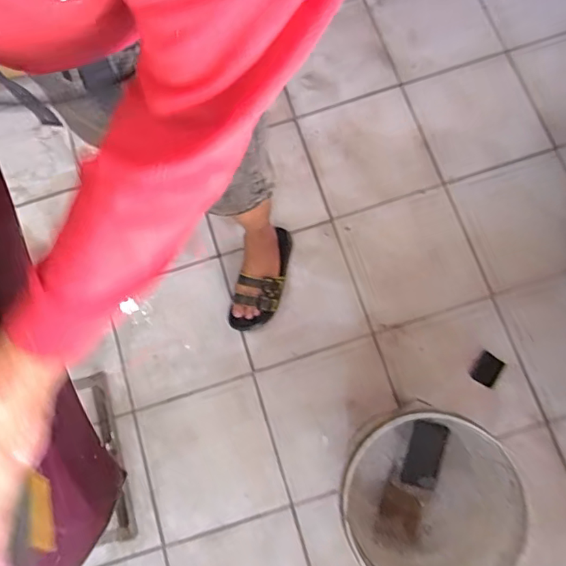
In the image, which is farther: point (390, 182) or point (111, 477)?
point (390, 182)

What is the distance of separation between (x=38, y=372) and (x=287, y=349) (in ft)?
2.91

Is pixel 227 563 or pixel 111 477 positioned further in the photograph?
pixel 227 563

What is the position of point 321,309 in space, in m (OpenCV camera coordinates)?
(0.091, 0.059, 1.256)

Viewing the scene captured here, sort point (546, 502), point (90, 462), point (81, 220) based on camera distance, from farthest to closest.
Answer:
1. point (546, 502)
2. point (90, 462)
3. point (81, 220)

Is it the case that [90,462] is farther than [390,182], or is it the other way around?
[390,182]

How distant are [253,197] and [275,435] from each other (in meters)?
0.60

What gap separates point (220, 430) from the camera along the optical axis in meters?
1.22

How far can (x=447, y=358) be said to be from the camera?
120.8cm

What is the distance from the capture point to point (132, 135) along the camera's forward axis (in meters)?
0.33

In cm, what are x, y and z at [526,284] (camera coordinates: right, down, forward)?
(56.2, 0.1, 121.7)

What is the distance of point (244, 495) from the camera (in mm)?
1199

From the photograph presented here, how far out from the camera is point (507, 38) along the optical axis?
1.31 m

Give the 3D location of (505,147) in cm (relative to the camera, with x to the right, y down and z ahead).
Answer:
(55.1, -33.9, 127.2)

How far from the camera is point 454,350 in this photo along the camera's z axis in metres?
1.21

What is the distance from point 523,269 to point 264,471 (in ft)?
2.48

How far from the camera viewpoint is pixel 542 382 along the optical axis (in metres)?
1.20

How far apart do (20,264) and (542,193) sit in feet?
3.84

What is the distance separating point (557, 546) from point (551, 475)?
14.0 cm

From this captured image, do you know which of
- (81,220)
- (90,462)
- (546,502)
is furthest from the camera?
(546,502)

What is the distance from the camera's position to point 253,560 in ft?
3.87

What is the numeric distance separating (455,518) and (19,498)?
33.32 inches

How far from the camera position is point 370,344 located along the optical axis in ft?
4.06
